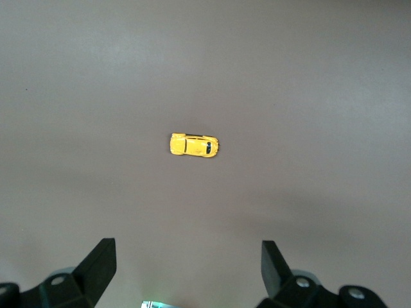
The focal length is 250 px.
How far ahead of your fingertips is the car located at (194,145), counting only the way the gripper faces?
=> I'd say 38.2 cm.
